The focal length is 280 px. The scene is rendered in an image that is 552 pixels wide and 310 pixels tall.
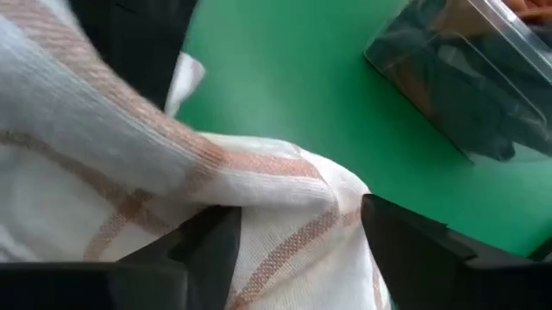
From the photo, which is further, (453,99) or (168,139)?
(453,99)

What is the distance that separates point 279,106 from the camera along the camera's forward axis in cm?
31.1

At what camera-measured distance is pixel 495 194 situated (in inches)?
14.00

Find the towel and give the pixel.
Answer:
(258,207)

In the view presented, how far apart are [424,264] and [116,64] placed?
96 mm

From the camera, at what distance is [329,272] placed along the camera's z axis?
0.12m

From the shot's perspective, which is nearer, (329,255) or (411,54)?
(329,255)

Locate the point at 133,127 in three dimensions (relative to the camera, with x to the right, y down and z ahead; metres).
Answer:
(-0.037, -0.007, 0.072)

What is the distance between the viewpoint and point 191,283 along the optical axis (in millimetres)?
58

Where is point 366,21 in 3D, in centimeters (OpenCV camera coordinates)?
(11.4, -17.4, 35.9)

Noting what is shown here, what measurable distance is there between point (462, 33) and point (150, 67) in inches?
10.54

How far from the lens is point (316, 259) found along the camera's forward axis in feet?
0.37

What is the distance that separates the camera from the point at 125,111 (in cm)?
7.1

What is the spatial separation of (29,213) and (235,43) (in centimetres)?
25.9

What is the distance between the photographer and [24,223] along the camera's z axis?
106mm

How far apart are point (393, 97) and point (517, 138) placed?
131 mm

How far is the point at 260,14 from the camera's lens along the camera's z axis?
0.33m

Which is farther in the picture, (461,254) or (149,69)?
(149,69)
